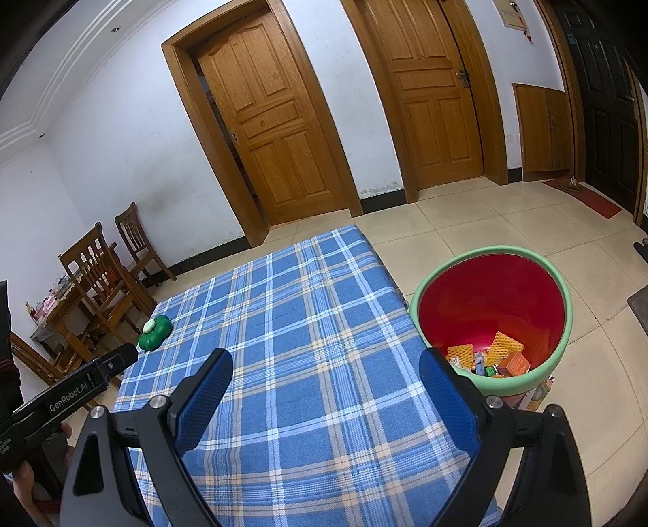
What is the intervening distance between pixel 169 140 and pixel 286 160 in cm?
101.9

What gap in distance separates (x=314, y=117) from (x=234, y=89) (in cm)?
76.2

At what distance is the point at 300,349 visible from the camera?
1.000ft

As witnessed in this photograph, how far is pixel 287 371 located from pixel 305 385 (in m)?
0.034

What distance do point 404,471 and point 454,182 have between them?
229.7 cm

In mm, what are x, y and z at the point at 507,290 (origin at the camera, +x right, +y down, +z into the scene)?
(325, 16, 357)

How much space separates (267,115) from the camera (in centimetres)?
163.5

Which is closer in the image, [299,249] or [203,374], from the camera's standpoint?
[203,374]

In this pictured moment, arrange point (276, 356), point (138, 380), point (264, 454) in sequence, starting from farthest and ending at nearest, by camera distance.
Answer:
point (138, 380) → point (276, 356) → point (264, 454)

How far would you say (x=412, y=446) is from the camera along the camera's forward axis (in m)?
0.169

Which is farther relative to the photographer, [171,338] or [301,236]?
[301,236]

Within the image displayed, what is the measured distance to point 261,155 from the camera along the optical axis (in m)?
1.883

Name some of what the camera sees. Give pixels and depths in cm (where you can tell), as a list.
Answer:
- green-rimmed bin (492, 312): 40.7 cm
- red mat (583, 199)

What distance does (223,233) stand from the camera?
2030 mm

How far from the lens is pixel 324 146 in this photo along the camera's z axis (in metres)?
1.713

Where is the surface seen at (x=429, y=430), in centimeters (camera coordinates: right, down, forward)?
(9.1, 12.9, 17.4)

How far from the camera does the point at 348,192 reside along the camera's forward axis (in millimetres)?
1772

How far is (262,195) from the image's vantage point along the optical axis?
212.2 centimetres
